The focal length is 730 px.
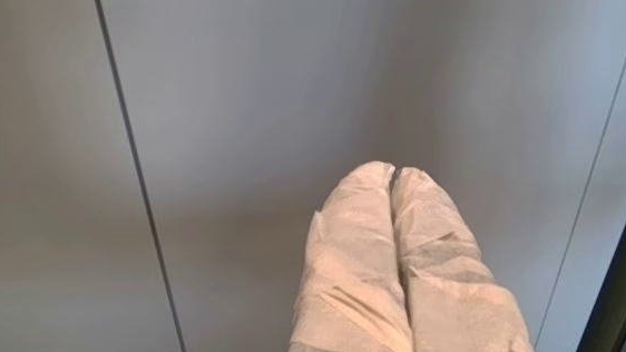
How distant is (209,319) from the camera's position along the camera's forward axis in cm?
79.4

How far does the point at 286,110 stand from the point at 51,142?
0.636 ft

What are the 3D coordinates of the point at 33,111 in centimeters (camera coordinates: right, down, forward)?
(-21.9, -4.9, 57.9)

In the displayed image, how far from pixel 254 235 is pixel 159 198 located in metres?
0.106

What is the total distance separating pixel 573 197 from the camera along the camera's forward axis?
793mm

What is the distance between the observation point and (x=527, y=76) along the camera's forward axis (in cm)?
66.6

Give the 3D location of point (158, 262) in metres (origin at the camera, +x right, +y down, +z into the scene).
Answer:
(-0.153, 0.085, 0.717)

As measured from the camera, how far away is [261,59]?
0.595m

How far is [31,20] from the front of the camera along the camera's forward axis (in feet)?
1.743

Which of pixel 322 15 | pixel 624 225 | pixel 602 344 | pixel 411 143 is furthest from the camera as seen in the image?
pixel 602 344

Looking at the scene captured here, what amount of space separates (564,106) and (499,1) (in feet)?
0.485

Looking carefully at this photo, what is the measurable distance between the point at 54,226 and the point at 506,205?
0.454 metres

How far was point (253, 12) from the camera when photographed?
566 mm

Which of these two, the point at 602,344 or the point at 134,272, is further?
the point at 602,344

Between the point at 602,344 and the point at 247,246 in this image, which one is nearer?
the point at 247,246

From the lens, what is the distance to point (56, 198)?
2.094 feet

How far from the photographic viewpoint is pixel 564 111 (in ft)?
2.315

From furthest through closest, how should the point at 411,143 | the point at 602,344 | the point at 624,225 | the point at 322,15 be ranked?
the point at 602,344, the point at 624,225, the point at 411,143, the point at 322,15

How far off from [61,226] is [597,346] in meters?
0.739

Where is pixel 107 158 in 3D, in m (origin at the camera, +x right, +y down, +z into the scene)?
(-0.175, -0.014, 0.624)

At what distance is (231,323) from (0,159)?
31.8cm

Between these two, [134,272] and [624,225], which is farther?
[624,225]

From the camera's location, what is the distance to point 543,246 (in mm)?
835
